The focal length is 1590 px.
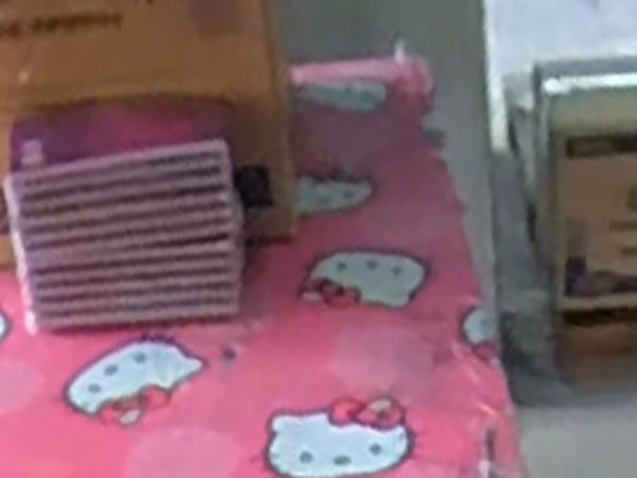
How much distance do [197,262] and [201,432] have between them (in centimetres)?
13.0

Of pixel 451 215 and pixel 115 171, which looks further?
pixel 451 215

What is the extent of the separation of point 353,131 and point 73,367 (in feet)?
1.19

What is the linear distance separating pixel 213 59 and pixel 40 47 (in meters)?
0.11

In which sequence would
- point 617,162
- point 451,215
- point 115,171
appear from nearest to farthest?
point 115,171
point 451,215
point 617,162

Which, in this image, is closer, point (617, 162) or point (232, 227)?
point (232, 227)

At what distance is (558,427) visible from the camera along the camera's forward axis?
223.4cm

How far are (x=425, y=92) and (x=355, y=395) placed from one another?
1.473 feet

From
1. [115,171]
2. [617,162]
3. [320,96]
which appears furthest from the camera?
[617,162]

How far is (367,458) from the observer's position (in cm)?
85.0

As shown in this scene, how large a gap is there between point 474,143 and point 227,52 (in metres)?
1.72

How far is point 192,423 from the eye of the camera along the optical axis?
0.90 m

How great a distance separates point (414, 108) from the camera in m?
1.27

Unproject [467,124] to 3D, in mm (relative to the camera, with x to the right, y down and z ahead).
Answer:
(250, -192, 2685)

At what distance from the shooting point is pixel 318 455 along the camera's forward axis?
33.64 inches

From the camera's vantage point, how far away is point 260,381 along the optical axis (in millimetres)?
922

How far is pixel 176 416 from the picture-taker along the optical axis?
906 mm

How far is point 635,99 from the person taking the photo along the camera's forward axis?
241.8cm

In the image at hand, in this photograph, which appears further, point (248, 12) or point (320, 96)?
point (320, 96)

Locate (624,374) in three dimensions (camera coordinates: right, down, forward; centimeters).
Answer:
(46.8, 20.7, 243.9)

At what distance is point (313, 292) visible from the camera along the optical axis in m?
1.02

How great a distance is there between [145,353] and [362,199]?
242 mm

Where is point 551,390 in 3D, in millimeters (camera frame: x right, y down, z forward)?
(363, 236, 2473)
